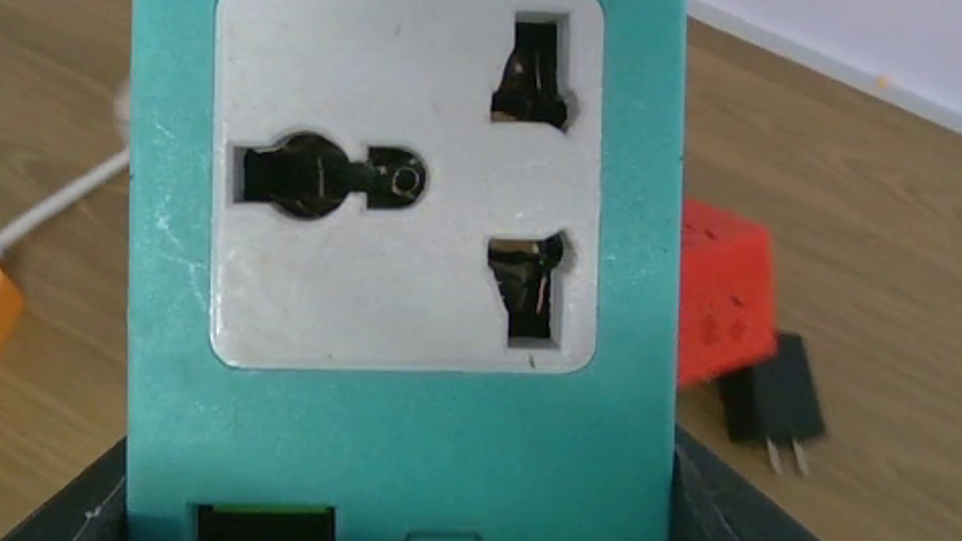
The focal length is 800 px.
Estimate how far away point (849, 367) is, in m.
0.399
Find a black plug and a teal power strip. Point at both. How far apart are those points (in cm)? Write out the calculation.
Black plug: at (768, 398), depth ~ 35.8 cm
Teal power strip: at (369, 513), depth ~ 7.3 cm
Gap in the image plane ~ 18.5 cm
Depth gap = 35.8 - 7.3 = 28.5 cm
Straight-line distance = sqrt(gap in the image plane**2 + depth gap**2) = sqrt(18.5**2 + 28.5**2) = 34.0 cm
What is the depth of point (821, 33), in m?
0.504
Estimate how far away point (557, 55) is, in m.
0.074
